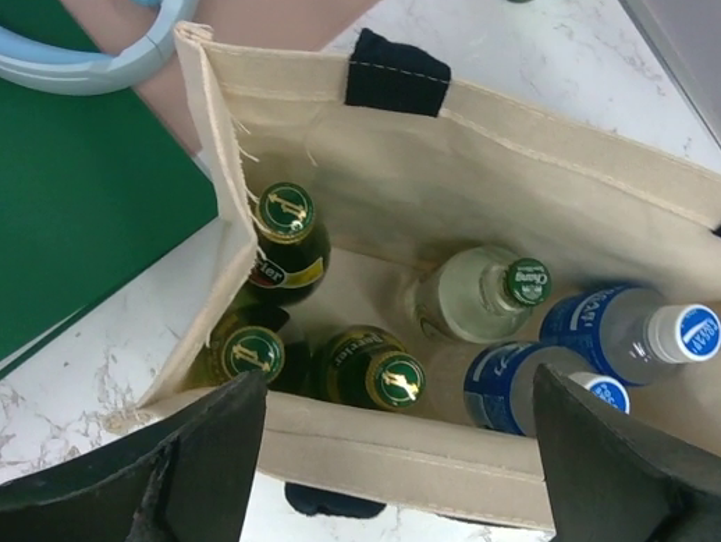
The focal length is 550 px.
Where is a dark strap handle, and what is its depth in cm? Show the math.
Location: (393, 77)
Edge pixels: (350, 66), (449, 80)
Size in pixels = √((449 − 350)² + (80 − 66)²) = 100 px
Actual size ≈ 3.6 cm
Depth = focal length × actual size / size in pixels = 550 × 3.6 / 100 = 19.8 cm
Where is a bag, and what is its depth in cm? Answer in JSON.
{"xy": [425, 166], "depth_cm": 26.9}
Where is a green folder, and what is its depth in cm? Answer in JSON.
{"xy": [75, 191], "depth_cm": 37.3}
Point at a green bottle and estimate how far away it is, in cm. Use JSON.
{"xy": [288, 272], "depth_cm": 31.3}
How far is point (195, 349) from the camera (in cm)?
18.7
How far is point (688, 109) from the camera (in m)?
0.540
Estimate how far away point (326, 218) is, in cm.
37.8
